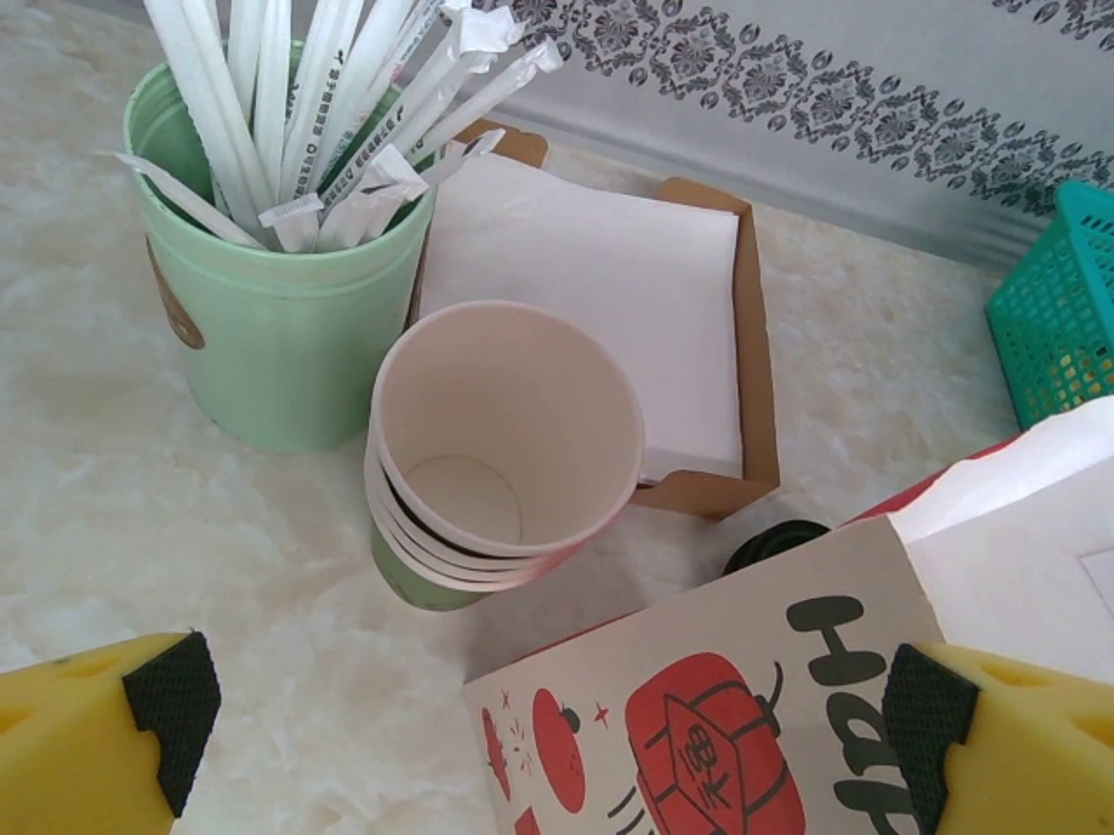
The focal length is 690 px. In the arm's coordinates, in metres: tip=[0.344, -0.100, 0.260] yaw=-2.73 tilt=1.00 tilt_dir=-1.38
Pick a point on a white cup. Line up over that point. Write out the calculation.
White cup: at (509, 418)
Spot straight below the gripper: (361, 758)
Offset right in the picture: about 0.032 m
Offset up in the picture: about 0.124 m
Picture right, in the arm's axes = (cos(yaw), sin(yaw)) = (cos(-2.73), sin(-2.73)) = (-0.916, -0.400)
Picture up, in the arm's axes = (-sin(yaw), cos(yaw)) = (0.400, -0.916)
Move = offset right * picture right + offset up * picture up = 0.032 * (-0.916, -0.400) + 0.124 * (0.400, -0.916) = (0.020, -0.126) m
Goal = tip + move = (0.344, -0.100) + (0.020, -0.126) = (0.364, -0.226) m
Distance to move = sqrt(0.020^2 + (-0.126)^2) = 0.128 m
Lined up to begin with (within 0.02 m)? 0.128 >= 0.02, so no
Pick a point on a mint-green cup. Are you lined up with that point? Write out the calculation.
Mint-green cup: at (288, 334)
Spot straight below the gripper: (361, 758)
Offset right in the picture: about -0.057 m
Offset up in the picture: about 0.136 m
Picture right, in the arm's axes = (cos(yaw), sin(yaw)) = (cos(-2.73), sin(-2.73)) = (-0.916, -0.400)
Picture up, in the arm's axes = (-sin(yaw), cos(yaw)) = (0.400, -0.916)
Move = offset right * picture right + offset up * picture up = -0.057 * (-0.916, -0.400) + 0.136 * (0.400, -0.916) = (0.107, -0.102) m
Goal = tip + move = (0.344, -0.100) + (0.107, -0.102) = (0.451, -0.202) m
Distance to move = sqrt(0.107^2 + (-0.102)^2) = 0.148 m
Lined up (within 0.02 m)? 0.148 >= 0.02, so no
